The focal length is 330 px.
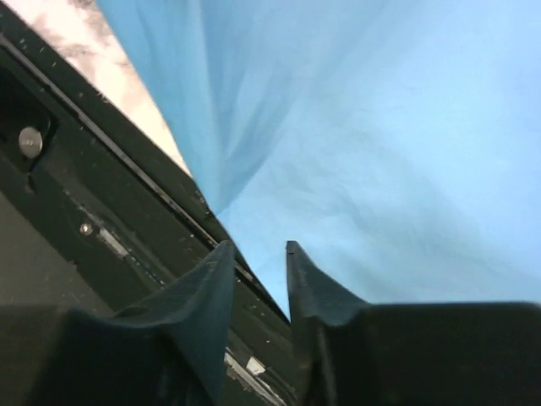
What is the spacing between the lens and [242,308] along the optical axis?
11.17 inches

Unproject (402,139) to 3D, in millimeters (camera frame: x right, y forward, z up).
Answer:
(88, 223, 44)

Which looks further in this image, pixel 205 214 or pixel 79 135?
pixel 79 135

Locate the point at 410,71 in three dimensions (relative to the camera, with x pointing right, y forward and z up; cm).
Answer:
(9.0, 21.6, 8.7)

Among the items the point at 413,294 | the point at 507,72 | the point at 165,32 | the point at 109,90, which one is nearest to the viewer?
the point at 507,72

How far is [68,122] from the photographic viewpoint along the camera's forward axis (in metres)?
0.313

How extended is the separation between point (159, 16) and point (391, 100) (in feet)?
0.643

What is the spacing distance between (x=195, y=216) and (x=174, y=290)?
19.9 cm

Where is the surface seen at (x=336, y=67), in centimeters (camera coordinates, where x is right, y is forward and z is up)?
(4.5, 23.0, 9.5)

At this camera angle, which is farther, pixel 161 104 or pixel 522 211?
pixel 161 104

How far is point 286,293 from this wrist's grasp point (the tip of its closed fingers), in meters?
0.125

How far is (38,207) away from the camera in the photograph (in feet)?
1.116

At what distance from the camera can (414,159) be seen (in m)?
0.223

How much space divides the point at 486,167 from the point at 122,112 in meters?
0.288

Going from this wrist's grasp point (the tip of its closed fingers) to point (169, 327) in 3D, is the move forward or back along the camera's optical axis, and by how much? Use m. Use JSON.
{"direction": "back", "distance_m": 0.095}

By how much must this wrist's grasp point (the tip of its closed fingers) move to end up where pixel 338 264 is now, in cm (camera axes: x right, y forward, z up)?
(5.6, 10.1, -2.5)

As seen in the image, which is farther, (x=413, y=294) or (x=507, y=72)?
(x=413, y=294)

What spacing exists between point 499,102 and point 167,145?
0.798 ft

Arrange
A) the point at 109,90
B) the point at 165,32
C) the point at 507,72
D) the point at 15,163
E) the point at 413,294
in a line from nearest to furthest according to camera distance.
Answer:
1. the point at 507,72
2. the point at 413,294
3. the point at 165,32
4. the point at 109,90
5. the point at 15,163

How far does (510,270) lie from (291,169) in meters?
0.162

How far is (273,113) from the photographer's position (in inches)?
9.79

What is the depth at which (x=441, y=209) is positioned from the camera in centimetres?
22.2

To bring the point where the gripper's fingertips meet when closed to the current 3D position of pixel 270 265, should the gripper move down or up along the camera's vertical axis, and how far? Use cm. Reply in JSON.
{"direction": "down", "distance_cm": 2.9}

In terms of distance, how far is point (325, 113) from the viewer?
0.237 m

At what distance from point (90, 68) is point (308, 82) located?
20.2 centimetres

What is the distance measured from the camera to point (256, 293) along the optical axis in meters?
0.279

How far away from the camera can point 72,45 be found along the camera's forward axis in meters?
0.299
